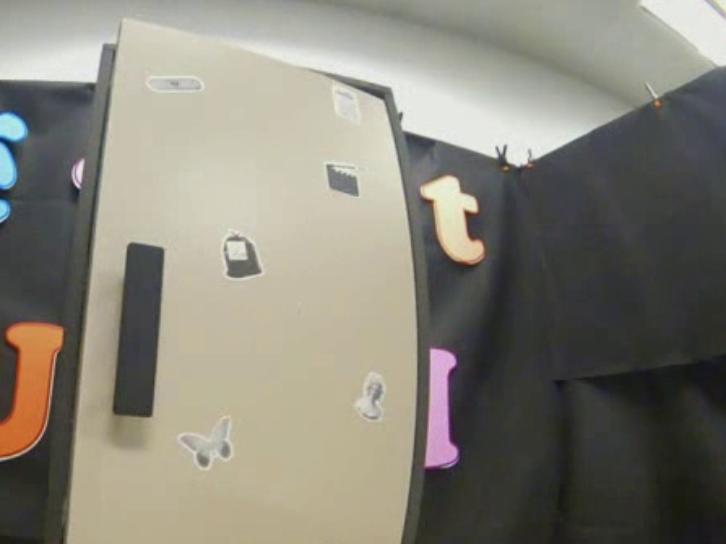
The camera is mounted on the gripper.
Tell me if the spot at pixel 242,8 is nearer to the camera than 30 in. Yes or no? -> no
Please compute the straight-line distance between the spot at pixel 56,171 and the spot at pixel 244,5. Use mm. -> approximately 1034 mm
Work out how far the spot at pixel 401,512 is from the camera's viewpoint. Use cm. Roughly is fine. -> approximately 47 cm
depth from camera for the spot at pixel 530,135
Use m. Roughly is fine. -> approximately 1.60 m
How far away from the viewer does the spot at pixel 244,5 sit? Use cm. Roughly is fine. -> approximately 154 cm
